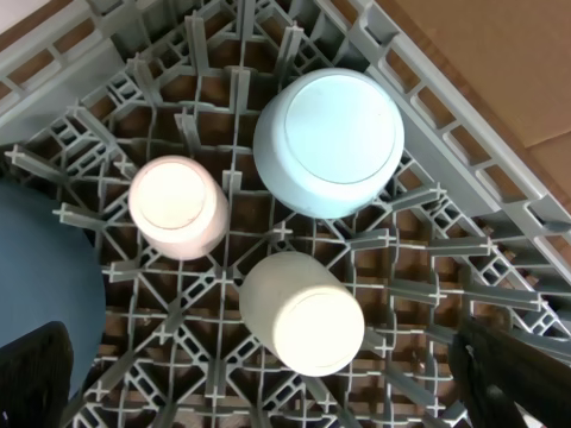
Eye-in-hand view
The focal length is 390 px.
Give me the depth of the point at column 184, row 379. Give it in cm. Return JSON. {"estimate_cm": 32.3}
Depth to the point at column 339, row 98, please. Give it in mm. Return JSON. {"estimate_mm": 281}
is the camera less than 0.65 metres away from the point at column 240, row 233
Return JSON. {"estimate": true}
